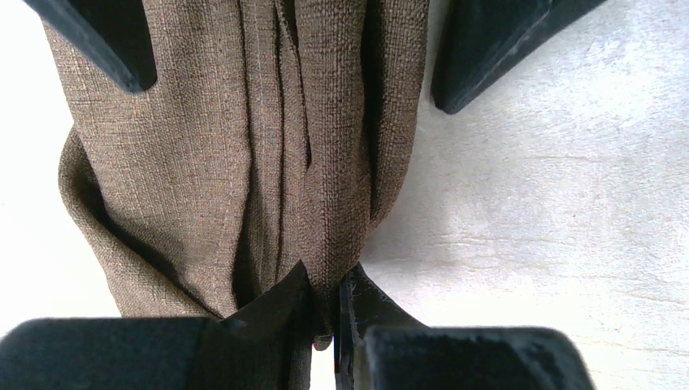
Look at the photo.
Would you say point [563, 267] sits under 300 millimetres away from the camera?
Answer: yes
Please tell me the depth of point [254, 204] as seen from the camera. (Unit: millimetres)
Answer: 141
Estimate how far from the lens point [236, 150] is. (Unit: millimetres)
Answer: 131
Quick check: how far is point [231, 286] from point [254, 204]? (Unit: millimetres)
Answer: 39
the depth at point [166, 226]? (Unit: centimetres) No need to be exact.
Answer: 15
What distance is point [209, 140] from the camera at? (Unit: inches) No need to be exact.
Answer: 5
